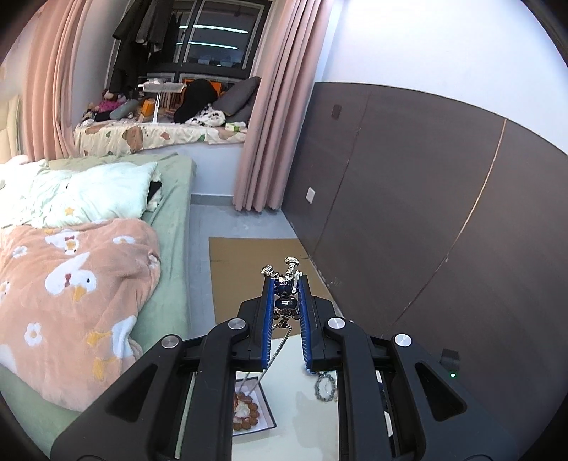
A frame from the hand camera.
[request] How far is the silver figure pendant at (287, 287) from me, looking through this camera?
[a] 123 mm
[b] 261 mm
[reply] a
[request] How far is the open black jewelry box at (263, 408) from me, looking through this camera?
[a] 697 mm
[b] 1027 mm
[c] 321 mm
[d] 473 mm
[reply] c
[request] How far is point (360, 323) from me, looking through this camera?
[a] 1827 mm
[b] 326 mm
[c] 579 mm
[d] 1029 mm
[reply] d
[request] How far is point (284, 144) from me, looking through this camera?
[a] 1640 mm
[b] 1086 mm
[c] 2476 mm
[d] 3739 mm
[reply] a
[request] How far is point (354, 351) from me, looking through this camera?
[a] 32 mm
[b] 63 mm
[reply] b
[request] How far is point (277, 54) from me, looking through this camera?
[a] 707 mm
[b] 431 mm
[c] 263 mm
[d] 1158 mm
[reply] d
